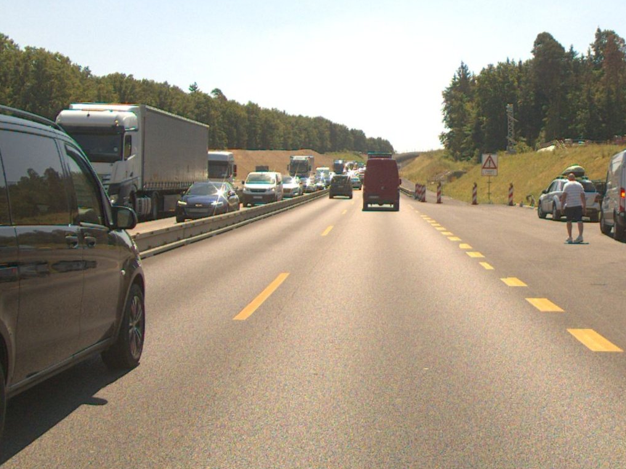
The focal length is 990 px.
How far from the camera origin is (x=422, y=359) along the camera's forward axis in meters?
8.86

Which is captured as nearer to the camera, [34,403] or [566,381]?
[34,403]

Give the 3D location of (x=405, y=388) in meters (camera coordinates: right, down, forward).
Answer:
(0.71, 1.12, 7.64)

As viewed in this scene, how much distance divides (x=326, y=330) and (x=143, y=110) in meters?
26.4

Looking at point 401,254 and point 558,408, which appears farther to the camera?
point 401,254

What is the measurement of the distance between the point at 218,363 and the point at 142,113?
27.9 metres

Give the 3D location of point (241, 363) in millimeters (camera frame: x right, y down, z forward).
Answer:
(-611, 1057, 8738)

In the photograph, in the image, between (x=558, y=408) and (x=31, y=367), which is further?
(x=558, y=408)

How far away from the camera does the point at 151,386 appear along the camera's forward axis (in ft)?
25.3

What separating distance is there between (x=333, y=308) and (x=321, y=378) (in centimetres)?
451

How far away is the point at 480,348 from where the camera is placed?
9.51 metres

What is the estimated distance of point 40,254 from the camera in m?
5.99

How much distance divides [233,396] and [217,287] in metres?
7.57

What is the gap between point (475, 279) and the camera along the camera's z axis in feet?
53.1

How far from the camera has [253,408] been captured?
699cm

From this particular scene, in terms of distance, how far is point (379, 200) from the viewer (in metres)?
51.6

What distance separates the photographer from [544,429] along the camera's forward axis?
6331mm

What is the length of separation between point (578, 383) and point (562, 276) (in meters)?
9.15

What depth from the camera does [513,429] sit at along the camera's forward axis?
6.26m

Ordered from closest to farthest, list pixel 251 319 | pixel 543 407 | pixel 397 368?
pixel 543 407 < pixel 397 368 < pixel 251 319

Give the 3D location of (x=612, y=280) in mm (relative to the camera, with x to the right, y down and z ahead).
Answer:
(4852, 732, 15868)

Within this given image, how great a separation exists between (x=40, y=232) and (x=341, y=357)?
354 centimetres

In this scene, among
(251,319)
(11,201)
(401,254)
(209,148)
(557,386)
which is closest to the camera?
(11,201)
